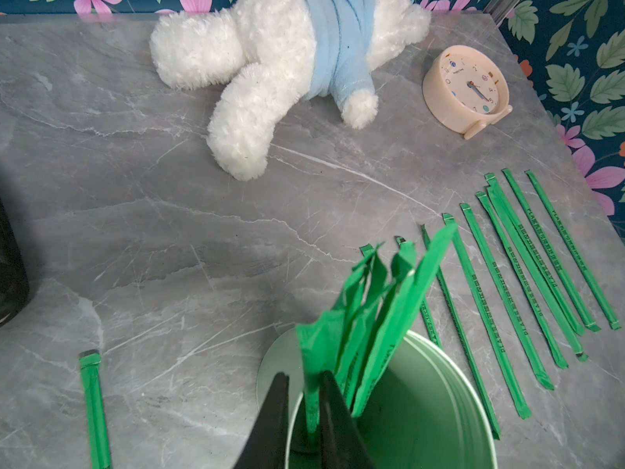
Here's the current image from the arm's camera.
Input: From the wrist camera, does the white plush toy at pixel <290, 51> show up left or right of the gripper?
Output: left
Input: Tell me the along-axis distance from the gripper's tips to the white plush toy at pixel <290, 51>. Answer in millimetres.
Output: 240 millimeters
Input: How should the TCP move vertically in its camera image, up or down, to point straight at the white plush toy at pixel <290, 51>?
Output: up
